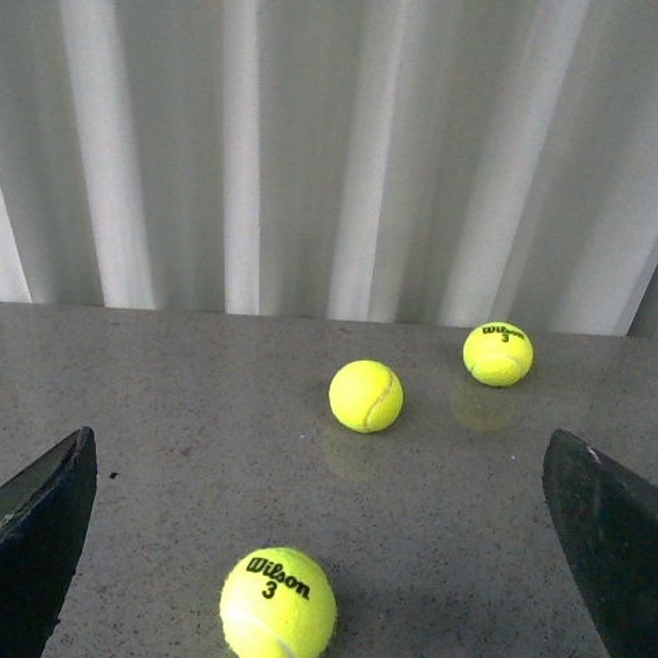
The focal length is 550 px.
Query: State the distance between the gripper fingertips and the ball at <276, 599>. I need it in centimeters. Just the number.
Result: 23.3
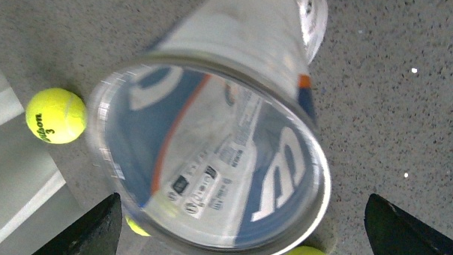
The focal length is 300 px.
Query: State the distance between the gripper fingertips and the ball at <55, 112>. I need it in centimeters. Just the number.
Result: 31.8
